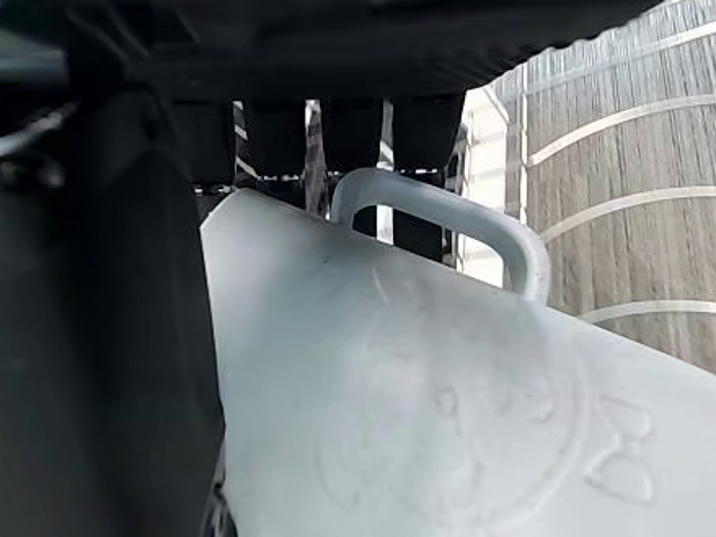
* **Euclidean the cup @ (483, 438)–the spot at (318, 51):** 6 centimeters
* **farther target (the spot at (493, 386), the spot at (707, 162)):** the spot at (707, 162)
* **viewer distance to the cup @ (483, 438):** 8 centimeters
